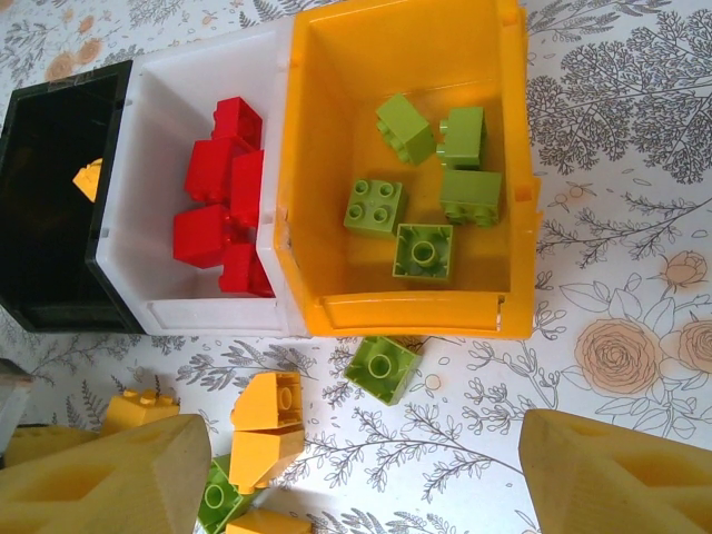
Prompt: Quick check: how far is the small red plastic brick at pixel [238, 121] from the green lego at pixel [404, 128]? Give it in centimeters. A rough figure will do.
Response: 12

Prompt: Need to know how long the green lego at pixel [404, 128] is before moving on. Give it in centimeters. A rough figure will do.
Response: 4

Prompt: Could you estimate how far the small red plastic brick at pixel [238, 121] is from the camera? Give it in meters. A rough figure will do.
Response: 0.30

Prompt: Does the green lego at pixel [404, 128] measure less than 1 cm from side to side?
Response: Nope

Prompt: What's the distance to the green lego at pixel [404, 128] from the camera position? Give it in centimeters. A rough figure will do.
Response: 26

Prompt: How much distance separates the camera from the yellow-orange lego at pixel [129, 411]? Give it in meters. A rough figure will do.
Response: 0.28

